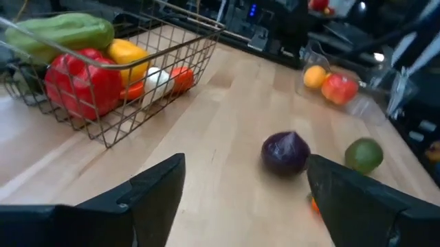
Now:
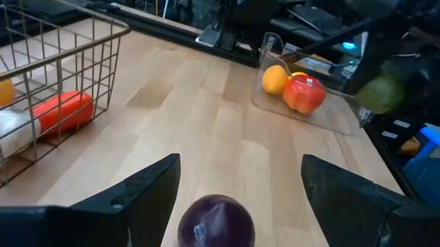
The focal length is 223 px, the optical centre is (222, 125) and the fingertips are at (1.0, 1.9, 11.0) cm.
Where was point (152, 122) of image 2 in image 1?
[227, 96]
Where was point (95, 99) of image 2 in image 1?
[194, 75]
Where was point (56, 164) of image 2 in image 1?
[173, 112]
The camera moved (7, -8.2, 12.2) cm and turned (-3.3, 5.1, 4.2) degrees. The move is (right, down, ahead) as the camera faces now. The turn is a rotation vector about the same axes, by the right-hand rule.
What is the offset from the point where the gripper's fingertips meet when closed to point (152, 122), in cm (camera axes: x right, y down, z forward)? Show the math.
Match in image 1: (227, 96)
Lens distortion: small
Without the rotation = (227, 96) rotated by (3.3, -5.1, -4.2) degrees = (204, 83)
Disparity in x = 204 − 152 = 52 px
Pixels from centre = 204 − 222 = -18 px
Depth = (focal length × move right − pixels from centre × move ahead) / disparity = (223 × 7 − (-18) × 12.2) / 52 = (1561 − (-219.6)) / 52 = 1780.6 / 52 = 34.2 cm
Right of the camera = (x − centre x) × depth / focal length = (152 − 222) × 34.2 / 223 = -10.7 cm
Down from the camera = (y − centre y) × depth / focal length = (122 − 125) × 34.2 / 223 = -0.5 cm
Offset = (right, down, depth) − fingertips = (-10.7, -0.5, 34.2) − (1.0, 1.9, 11.0) = (-11.7, -2.4, 23.2) cm
Between the fingers? no
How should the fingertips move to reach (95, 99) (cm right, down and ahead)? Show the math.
Match in image 1: (194, 75)
Lens distortion: small
Without the rotation = (194, 75) rotated by (3.3, -5.1, -4.2) degrees = (169, 63)
Disparity in x = 169 − 95 = 74 px
Pixels from centre = 169 − 222 = -53 px
Depth = (focal length × move right − pixels from centre × move ahead) / disparity = (223 × 7 − (-53) × 12.2) / 74 = (1561 − (-646.6)) / 74 = 2207.6 / 74 = 29.8 cm
Right of the camera = (x − centre x) × depth / focal length = (95 − 222) × 29.8 / 223 = -17.0 cm
Down from the camera = (y − centre y) × depth / focal length = (99 − 125) × 29.8 / 223 = -3.5 cm
Offset = (right, down, depth) − fingertips = (-17.0, -3.5, 29.8) − (1.0, 1.9, 11.0) = (-18.0, -5.4, 18.8) cm
Between the fingers? no
